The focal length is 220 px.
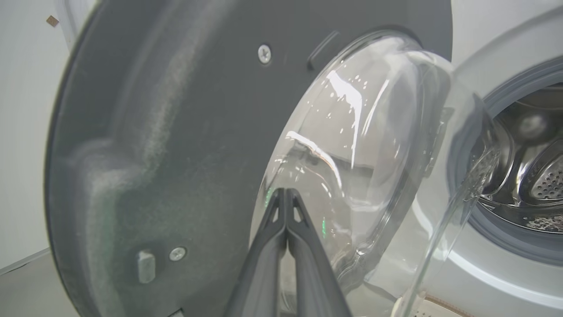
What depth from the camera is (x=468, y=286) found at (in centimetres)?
44.0

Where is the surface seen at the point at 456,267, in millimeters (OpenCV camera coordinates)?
(368, 212, 445)

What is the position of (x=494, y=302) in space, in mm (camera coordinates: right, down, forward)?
(433, 277, 417)

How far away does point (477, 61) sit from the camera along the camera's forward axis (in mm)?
307

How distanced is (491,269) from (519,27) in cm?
42.3

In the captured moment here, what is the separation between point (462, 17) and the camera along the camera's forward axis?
0.30 m

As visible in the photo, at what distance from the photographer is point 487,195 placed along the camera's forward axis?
39.8 cm

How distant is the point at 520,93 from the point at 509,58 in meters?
0.06

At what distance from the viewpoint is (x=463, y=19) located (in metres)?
0.30

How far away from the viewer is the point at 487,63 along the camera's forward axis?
30.3 centimetres

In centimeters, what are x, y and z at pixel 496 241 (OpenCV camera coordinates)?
(41.2, 14.2, 39.9)

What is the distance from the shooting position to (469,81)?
321mm

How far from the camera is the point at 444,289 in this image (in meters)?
0.47

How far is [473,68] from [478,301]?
465mm

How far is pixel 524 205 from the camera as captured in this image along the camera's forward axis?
37.1 cm
